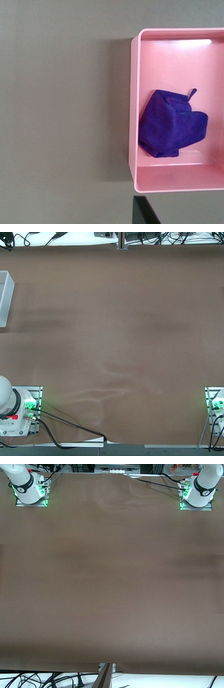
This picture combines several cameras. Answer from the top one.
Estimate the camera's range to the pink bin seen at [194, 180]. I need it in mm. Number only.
578
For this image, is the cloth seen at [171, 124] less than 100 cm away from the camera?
yes
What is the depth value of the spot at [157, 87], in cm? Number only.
59
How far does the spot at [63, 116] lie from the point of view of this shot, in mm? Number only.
573
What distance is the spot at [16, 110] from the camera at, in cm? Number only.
55
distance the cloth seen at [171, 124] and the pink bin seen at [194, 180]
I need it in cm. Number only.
13
